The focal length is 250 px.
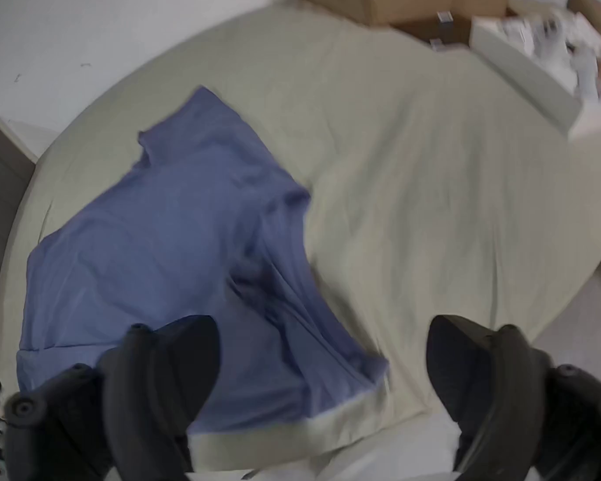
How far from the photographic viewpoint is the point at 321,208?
0.818 ft

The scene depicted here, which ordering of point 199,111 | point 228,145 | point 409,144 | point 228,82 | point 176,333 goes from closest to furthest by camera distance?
point 176,333
point 409,144
point 228,145
point 199,111
point 228,82

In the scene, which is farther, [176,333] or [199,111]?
[199,111]

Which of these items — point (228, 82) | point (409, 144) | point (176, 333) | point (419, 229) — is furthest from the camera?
point (228, 82)

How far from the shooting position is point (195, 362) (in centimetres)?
7.5

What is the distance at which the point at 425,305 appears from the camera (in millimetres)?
190

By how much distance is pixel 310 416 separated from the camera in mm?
176

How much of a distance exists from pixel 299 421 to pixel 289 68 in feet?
1.668

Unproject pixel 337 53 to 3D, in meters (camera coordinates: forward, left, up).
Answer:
(0.373, -0.065, 0.348)

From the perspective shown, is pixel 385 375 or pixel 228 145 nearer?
pixel 385 375

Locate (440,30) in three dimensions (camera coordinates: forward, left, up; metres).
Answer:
(0.367, -0.318, 0.478)

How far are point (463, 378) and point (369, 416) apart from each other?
14.3cm

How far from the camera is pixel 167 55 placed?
2.157 ft

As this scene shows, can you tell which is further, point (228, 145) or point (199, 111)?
point (199, 111)

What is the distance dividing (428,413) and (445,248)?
0.150 meters

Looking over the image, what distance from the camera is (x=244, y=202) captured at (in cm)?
26.3

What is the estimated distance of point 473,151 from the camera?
23.3 centimetres

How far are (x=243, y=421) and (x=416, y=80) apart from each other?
1.580ft

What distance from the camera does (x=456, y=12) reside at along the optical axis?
366 mm

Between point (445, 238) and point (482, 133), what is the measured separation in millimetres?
166

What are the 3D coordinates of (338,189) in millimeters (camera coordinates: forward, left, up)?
(254, -40, 53)

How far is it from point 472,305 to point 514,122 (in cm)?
27.0

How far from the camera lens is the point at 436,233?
21.1 cm
